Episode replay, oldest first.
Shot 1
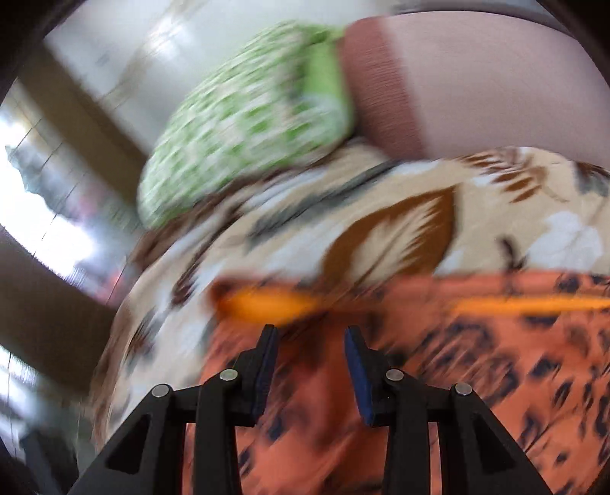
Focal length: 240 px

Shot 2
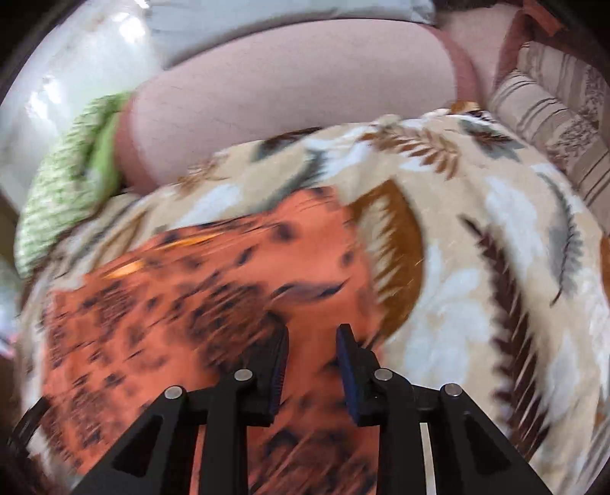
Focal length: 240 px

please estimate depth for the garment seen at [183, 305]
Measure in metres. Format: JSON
{"value_m": 0.169}

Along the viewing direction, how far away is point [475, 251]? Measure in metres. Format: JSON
{"value_m": 0.164}

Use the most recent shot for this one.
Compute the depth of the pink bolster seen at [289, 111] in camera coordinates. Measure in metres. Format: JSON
{"value_m": 0.332}

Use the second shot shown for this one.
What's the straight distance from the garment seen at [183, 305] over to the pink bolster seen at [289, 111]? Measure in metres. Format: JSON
{"value_m": 0.346}

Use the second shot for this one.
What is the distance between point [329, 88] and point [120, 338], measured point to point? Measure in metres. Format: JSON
{"value_m": 0.458}

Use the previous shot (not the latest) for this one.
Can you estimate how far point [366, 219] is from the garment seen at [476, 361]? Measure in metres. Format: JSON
{"value_m": 0.163}

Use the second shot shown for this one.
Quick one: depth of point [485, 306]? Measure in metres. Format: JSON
{"value_m": 0.139}

